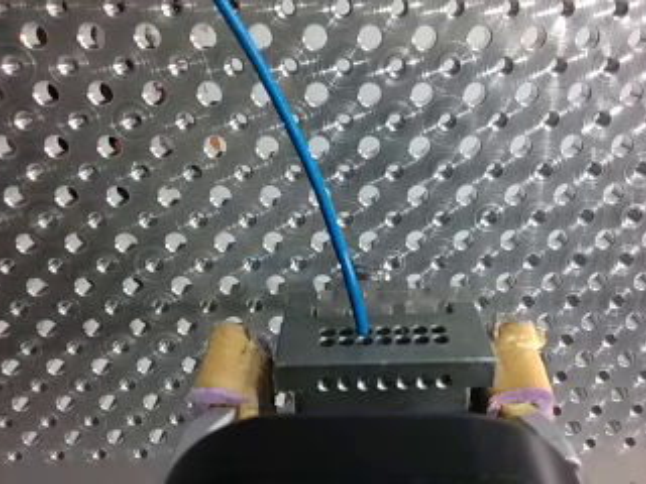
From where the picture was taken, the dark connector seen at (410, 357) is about 11.9 cm away.
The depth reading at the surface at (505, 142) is 23.4 cm.
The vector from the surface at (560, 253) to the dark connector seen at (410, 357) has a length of 15.7 cm.
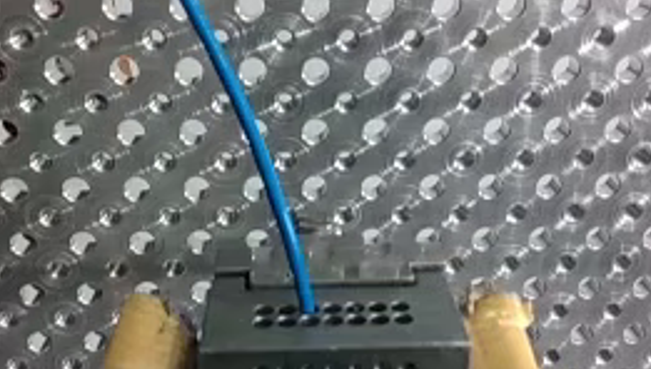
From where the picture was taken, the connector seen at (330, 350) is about 11.6 cm away.
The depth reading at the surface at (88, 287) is 26.1 cm.
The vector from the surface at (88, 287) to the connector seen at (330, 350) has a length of 16.7 cm.
